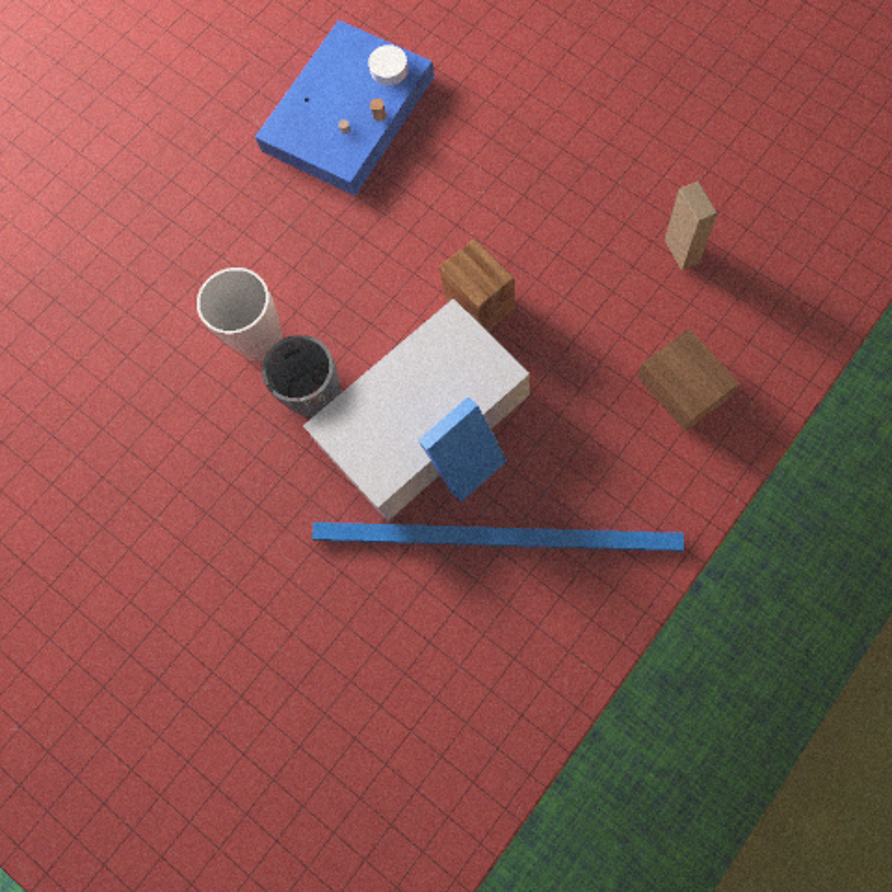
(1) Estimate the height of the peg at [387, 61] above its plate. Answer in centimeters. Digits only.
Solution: 1
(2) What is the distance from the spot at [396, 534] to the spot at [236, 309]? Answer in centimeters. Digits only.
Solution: 20
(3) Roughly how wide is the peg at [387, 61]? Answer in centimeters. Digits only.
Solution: 3
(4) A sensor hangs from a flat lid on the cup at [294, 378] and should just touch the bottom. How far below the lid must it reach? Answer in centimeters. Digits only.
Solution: 5
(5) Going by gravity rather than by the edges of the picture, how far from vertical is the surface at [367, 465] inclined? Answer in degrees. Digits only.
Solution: 90
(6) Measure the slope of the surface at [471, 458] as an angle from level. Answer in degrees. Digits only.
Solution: 70
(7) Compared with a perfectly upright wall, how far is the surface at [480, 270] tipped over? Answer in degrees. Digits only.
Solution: 90
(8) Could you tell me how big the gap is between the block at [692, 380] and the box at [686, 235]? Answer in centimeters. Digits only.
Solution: 6
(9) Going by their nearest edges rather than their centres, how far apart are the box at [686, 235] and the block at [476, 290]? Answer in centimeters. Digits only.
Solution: 13
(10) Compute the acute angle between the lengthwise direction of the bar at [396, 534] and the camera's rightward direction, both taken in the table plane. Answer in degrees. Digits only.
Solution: 3
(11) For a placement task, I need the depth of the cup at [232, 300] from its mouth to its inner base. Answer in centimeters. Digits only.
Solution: 6
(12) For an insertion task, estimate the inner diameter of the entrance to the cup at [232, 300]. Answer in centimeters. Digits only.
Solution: 4
